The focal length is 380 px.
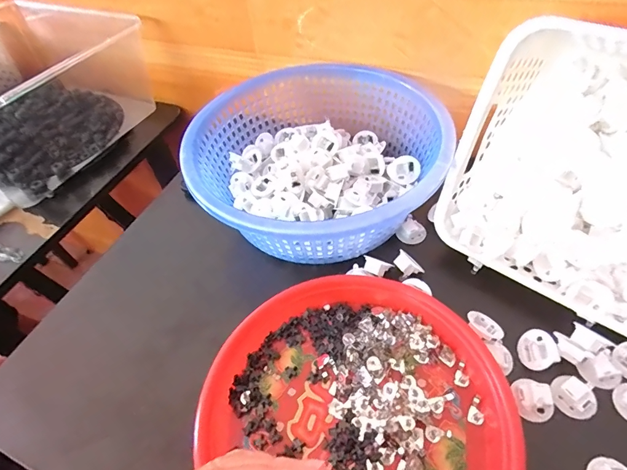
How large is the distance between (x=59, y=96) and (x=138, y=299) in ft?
1.298

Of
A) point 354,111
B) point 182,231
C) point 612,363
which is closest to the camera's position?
point 612,363

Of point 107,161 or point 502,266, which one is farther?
point 107,161

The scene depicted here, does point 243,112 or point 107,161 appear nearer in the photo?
point 243,112

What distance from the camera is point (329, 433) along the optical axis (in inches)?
11.91

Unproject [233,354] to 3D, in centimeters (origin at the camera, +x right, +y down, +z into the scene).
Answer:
(-7.1, 10.7, 33.7)

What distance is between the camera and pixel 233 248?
0.448 metres

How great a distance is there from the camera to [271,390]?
33.1 cm

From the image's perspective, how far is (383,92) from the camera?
470 millimetres

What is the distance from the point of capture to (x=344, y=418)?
0.309 m

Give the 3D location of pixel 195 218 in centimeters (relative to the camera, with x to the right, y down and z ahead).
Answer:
(-15.0, -2.1, 48.0)

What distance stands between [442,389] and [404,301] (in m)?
0.083

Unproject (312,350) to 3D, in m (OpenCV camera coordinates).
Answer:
(-0.001, 0.108, 0.351)

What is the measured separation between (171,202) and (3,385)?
0.255m

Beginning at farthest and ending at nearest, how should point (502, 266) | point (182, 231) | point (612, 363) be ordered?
point (182, 231)
point (502, 266)
point (612, 363)

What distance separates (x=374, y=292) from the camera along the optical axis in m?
0.378

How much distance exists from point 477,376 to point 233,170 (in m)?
0.344

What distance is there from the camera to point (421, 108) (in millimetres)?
429

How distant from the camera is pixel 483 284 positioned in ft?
1.413

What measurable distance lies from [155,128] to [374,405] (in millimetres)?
527

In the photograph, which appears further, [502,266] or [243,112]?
[243,112]

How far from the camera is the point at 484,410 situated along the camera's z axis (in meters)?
0.311

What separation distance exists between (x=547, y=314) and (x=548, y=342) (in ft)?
0.275
